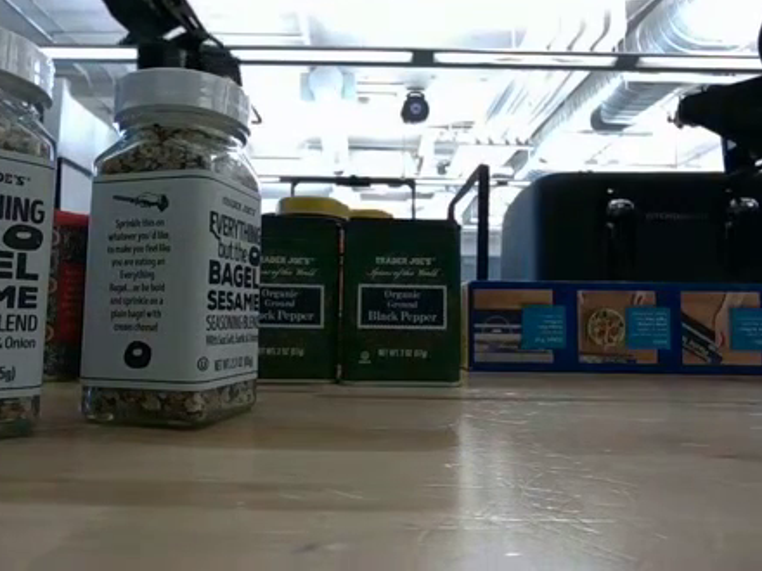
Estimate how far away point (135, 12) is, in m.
0.644
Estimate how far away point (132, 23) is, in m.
0.661
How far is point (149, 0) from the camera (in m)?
0.629
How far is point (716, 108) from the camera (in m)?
0.380
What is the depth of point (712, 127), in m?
0.391
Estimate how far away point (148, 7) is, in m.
0.632
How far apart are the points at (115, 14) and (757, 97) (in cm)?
63.9
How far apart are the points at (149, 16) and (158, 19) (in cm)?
1.0
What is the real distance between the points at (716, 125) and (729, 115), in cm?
1.3
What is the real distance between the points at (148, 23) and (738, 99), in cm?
59.6
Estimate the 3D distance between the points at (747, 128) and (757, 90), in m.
0.025
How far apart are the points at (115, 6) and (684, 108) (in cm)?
59.1
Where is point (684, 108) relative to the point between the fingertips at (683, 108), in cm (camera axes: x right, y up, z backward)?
-0.1, -0.1, 0.4
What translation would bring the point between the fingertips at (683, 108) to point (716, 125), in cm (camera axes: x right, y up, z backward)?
2.2, -1.2, 0.2
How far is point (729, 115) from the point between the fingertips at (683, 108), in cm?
2.8
